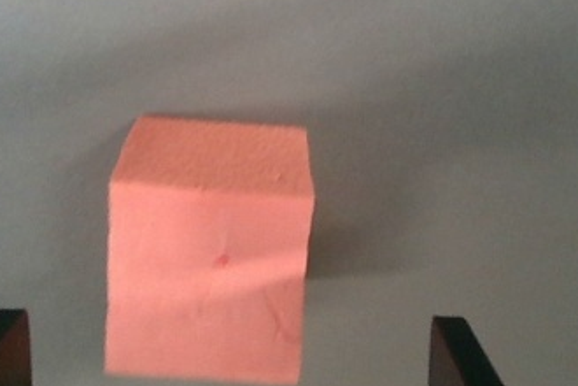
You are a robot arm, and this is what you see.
how much do we translate the arm in the plane at right angles to the fingers to target the orange block
-> 0.007 m left, then 0.017 m up
How far forward is the orange block, measured from the fingertips along where the gripper points?
(1) 0.027 m
(2) 0.041 m
-> 1
